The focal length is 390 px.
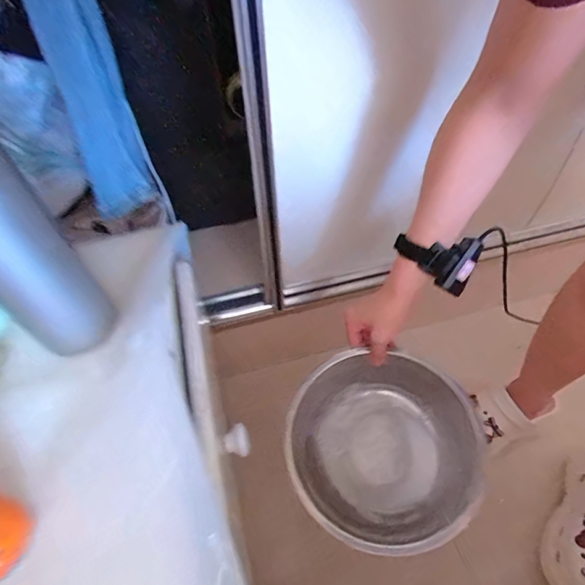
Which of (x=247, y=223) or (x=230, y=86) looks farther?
(x=247, y=223)

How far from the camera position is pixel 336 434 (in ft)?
1.71

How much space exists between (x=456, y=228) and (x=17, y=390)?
0.44 m

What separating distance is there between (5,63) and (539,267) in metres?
1.02

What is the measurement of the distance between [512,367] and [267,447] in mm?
567

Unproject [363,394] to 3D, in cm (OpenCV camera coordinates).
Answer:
(10.0, 14.3, 54.5)

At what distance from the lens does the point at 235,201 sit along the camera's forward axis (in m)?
0.86

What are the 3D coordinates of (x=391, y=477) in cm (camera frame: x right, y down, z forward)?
(12.5, 23.3, 49.0)

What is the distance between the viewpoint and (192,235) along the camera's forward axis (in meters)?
0.87

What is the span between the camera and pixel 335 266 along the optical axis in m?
0.65

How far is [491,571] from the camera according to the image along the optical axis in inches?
26.95

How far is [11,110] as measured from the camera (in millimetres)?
564

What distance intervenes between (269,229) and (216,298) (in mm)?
228

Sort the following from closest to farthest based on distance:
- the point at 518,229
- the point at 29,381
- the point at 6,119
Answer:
the point at 29,381, the point at 6,119, the point at 518,229

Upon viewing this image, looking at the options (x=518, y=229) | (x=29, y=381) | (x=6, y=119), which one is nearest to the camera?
(x=29, y=381)

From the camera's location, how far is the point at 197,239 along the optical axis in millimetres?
882

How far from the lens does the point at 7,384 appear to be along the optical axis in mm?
316

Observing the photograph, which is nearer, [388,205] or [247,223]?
[388,205]

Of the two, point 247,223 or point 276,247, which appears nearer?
point 276,247

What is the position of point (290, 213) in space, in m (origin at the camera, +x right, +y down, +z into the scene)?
(-0.002, -0.114, 0.559)

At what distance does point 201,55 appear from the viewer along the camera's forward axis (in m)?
0.58

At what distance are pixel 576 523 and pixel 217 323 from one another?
652mm

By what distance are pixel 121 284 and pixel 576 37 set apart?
0.40m
